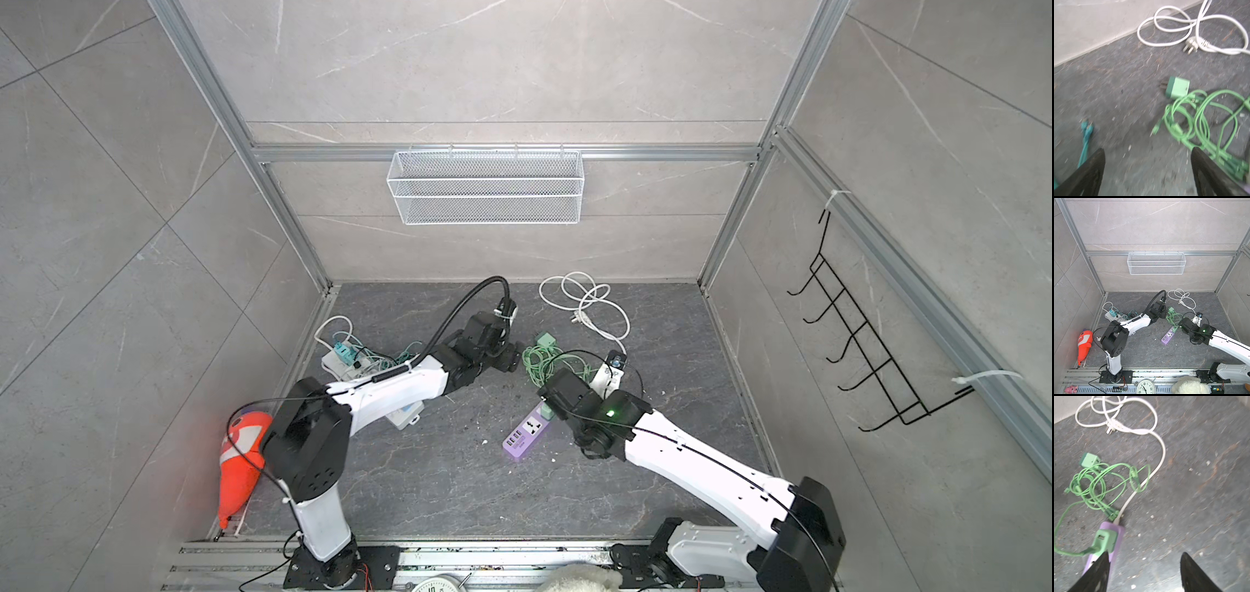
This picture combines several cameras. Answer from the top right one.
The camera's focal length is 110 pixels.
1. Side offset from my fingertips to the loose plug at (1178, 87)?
Right: 7cm.
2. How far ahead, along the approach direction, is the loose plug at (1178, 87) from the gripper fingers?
15cm.
